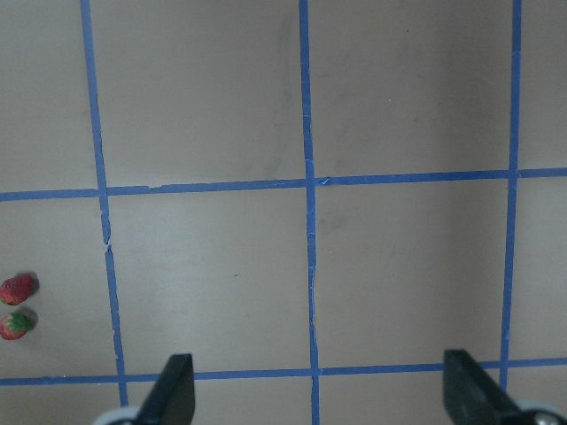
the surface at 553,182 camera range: 47.9 centimetres.
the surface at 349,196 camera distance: 48.2 centimetres.
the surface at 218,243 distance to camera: 49.0 centimetres.
